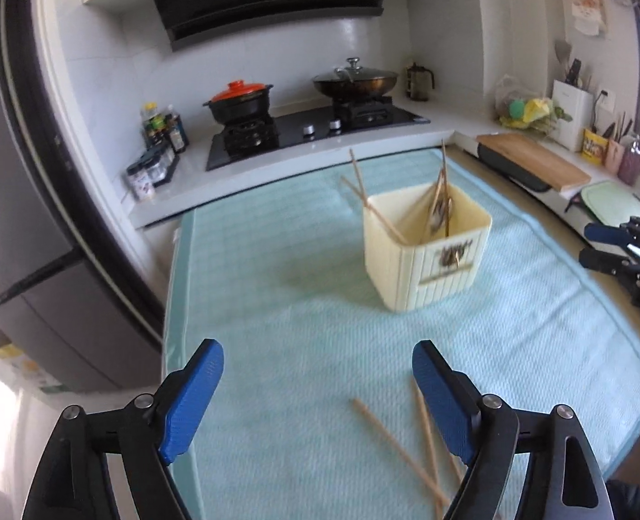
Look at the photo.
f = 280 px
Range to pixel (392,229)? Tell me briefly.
The depth of pixel (392,229) is 0.422 m.
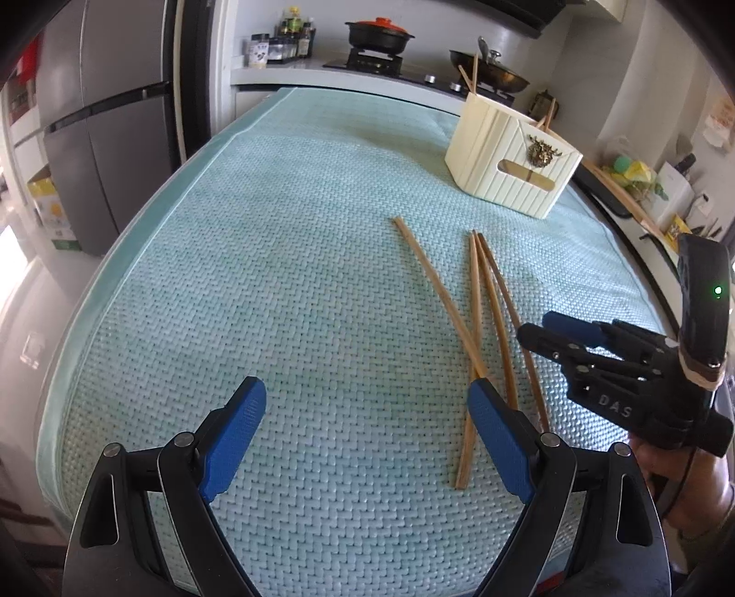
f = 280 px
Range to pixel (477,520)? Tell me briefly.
The depth of pixel (477,520) is 0.116 m.
